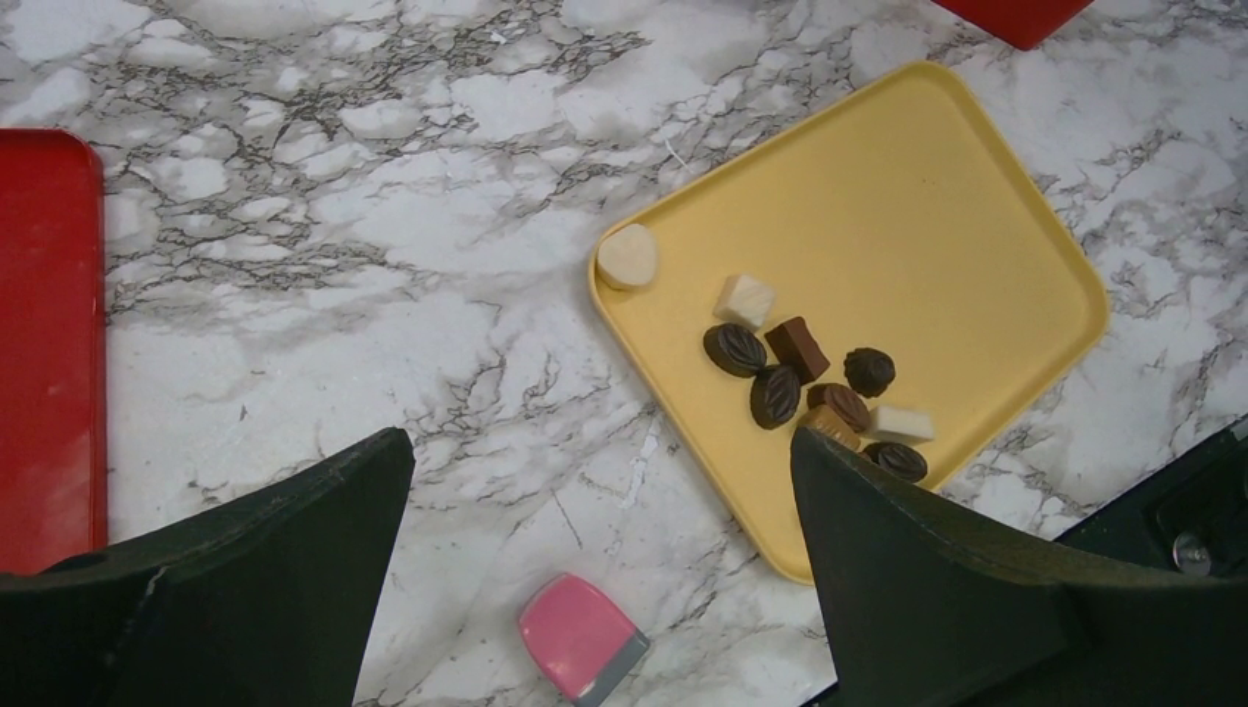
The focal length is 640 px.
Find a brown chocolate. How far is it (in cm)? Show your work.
Position in the image: (791, 339)
Edges: (781, 323), (814, 379)
Size in pixels = sqrt((814 - 781)^2 + (379 - 323)^2) = 65 px
Real size ≈ 3.5 cm
Depth = focal length * real size / size in pixels = 640 * 3.5 / 65 = 34.5 cm
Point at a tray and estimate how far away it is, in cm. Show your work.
Position in the image: (882, 212)
Edges: (748, 152), (963, 463)
Size in pixels = sqrt((963 - 748)^2 + (463 - 152)^2) = 378 px
Real size ≈ 22.2 cm
Depth = focal length * real size / size in pixels = 640 * 22.2 / 378 = 37.6 cm
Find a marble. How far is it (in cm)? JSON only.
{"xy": [378, 155], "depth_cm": 32.8}
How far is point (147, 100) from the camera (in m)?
0.305
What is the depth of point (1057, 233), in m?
0.423
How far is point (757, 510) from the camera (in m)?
0.337
